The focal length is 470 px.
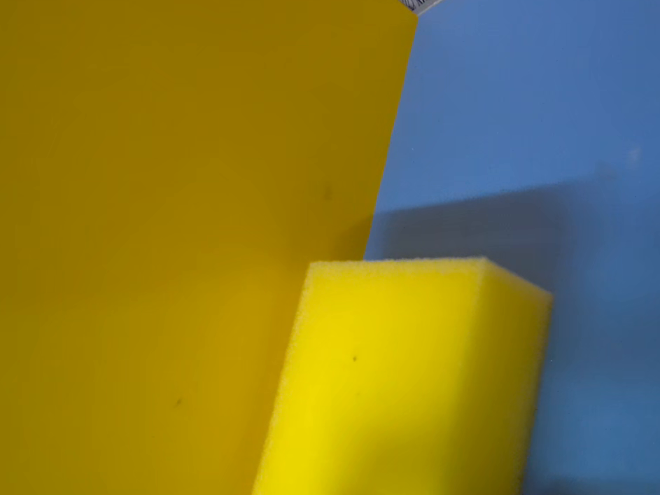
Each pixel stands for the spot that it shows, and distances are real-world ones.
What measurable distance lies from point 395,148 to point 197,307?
0.282ft

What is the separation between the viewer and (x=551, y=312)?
99 millimetres

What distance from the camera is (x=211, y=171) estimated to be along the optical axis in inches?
5.73

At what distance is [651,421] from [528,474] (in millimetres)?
28

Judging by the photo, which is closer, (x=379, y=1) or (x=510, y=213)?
(x=510, y=213)

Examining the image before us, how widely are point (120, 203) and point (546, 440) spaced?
11.9 centimetres

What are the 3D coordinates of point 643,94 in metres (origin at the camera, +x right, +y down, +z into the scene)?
(0.068, -0.031, 0.096)

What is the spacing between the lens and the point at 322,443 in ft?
0.375

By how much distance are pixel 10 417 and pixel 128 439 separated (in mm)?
27

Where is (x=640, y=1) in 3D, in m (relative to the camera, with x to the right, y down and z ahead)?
(0.071, -0.053, 0.104)

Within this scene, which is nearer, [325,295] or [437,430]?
[437,430]

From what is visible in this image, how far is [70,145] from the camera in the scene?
12.9 centimetres

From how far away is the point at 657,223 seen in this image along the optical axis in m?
0.085

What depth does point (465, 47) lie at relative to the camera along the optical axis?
0.157 meters

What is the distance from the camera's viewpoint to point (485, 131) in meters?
0.135

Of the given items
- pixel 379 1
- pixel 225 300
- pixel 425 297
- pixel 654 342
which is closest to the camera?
pixel 654 342

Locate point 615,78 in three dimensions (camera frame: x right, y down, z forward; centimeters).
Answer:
(6.6, -3.6, 10.3)

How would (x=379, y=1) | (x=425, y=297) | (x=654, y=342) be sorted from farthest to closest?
1. (x=379, y=1)
2. (x=425, y=297)
3. (x=654, y=342)

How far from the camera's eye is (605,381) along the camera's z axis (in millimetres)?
85

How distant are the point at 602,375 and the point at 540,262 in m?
0.029

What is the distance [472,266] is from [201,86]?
0.096m

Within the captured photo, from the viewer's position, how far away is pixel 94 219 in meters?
0.130

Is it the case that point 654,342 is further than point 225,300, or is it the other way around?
point 225,300
